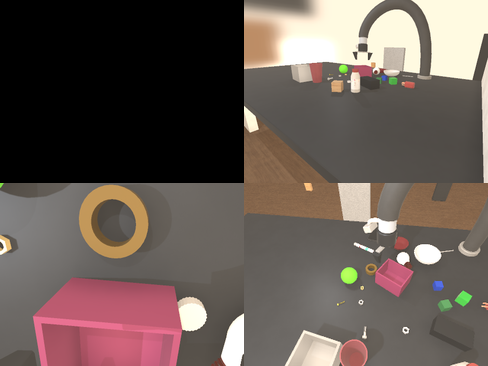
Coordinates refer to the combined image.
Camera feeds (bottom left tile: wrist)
Measured left/right from the fingertips, the roll of tape sits 3 cm left.
In this image, the bin sits on the gripper's left.
Ignoring sideways offset, the bin is ahead of the fingertips along the gripper's pointing direction by 11 cm.
The gripper, to aim squarely at the roll of tape, must move in the image up.
To be in line with the cap, the fingertips should slide 4 cm right.
